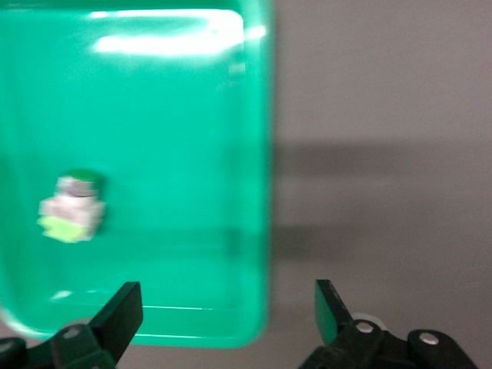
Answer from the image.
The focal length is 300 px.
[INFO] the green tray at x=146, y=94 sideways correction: Left 0.077 meters.
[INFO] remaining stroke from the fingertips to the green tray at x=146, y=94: 0.101 meters.
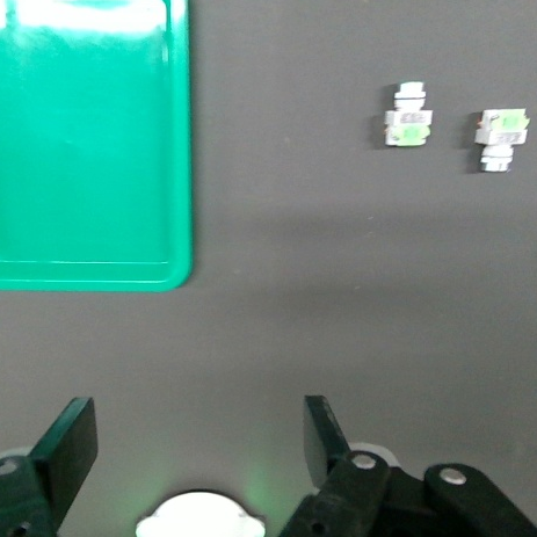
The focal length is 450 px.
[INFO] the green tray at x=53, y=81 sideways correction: Left 0.172 meters.
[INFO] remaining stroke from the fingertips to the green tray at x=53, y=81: 0.321 meters.
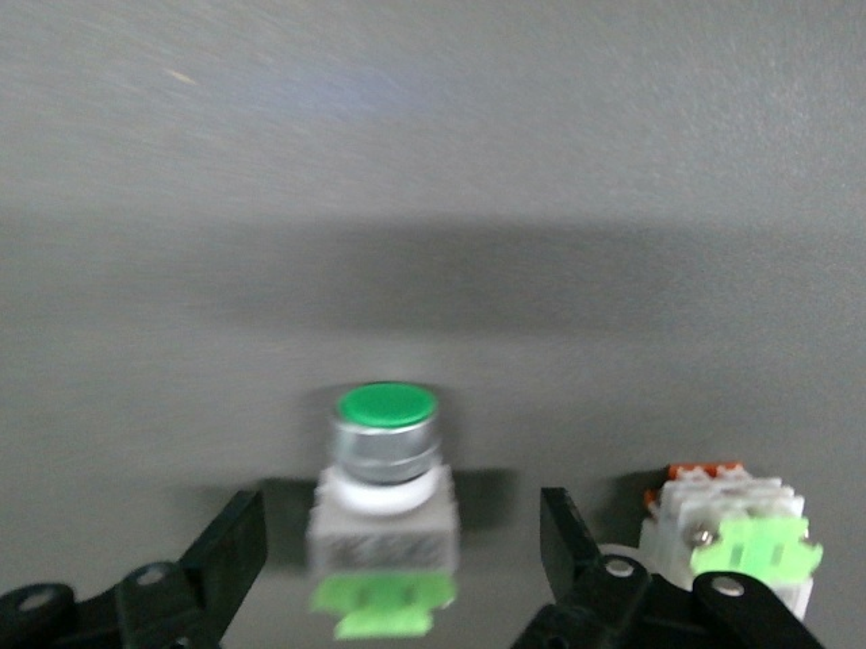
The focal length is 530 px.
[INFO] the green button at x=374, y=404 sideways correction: Left 0.006 meters.
